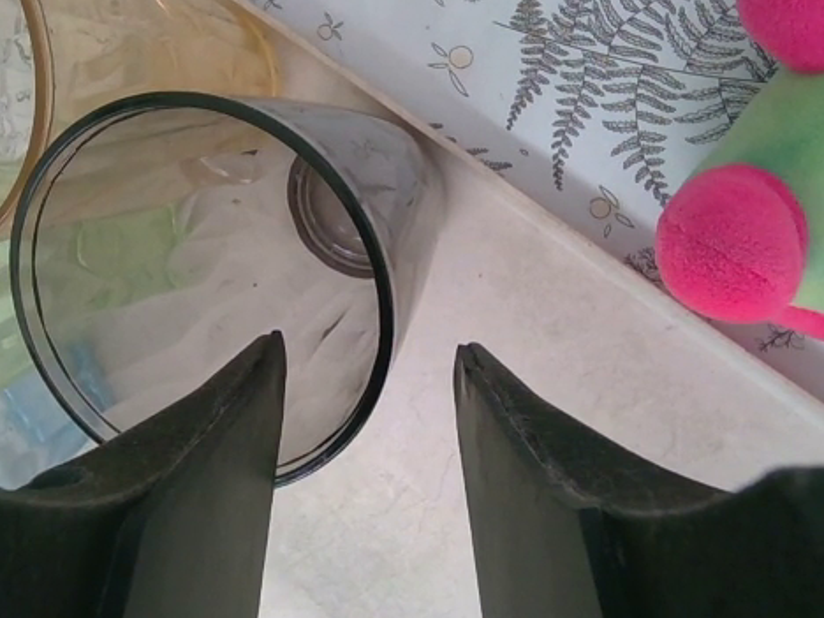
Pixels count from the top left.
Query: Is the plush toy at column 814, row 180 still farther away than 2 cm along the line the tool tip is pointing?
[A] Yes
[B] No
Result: [A] Yes
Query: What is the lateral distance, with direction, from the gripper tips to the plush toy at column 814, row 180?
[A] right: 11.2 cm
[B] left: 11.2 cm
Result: [A] right: 11.2 cm
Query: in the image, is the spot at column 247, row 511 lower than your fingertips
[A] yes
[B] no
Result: [A] yes
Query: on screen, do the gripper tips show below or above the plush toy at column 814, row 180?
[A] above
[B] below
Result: [B] below
